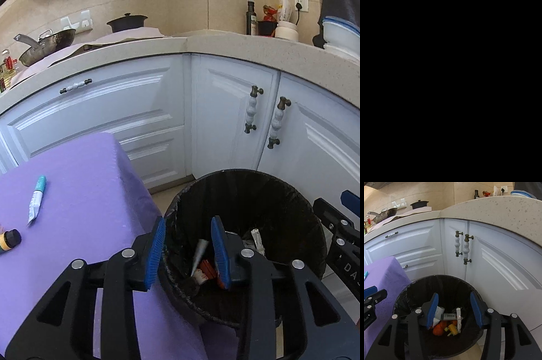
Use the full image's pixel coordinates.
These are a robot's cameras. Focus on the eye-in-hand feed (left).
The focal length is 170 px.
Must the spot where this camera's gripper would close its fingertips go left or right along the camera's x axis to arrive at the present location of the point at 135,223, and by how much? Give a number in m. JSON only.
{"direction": "left", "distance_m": 0.053}

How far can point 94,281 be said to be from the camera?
6.5 cm

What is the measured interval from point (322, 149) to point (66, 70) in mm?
694

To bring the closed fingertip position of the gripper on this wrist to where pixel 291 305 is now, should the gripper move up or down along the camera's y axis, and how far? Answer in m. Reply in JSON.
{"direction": "down", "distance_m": 0.019}

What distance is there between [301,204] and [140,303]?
0.989ft

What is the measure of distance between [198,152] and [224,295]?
1.946 ft

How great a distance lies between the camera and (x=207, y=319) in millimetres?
146

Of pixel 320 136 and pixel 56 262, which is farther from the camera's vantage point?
pixel 320 136

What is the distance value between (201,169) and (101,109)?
19.60 inches

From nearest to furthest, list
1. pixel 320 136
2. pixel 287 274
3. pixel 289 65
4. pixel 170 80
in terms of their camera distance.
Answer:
1. pixel 287 274
2. pixel 289 65
3. pixel 320 136
4. pixel 170 80

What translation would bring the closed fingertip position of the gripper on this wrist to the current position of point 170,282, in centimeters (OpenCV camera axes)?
(-2.0, 8.8, 4.7)

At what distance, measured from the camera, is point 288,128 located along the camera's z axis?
0.916 ft

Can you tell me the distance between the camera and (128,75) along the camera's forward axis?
487mm

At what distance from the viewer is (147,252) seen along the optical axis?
0.266 feet

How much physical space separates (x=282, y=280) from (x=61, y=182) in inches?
10.58

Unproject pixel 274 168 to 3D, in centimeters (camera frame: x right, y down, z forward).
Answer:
(22.0, -2.8, 35.6)

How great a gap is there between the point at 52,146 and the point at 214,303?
71.9 centimetres

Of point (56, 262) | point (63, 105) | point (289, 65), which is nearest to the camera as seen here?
point (56, 262)

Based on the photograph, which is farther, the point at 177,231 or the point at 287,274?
the point at 177,231

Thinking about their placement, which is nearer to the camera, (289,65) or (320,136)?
(289,65)

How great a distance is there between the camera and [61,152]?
264 mm

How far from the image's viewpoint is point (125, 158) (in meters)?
0.295

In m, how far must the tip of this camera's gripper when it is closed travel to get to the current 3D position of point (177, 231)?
0.141

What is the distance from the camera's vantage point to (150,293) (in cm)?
11.2

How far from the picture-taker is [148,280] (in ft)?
0.222

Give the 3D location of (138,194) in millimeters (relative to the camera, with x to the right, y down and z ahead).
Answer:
(-81, 28, 329)

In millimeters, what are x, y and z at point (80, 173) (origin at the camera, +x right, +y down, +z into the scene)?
(-143, -10, 218)
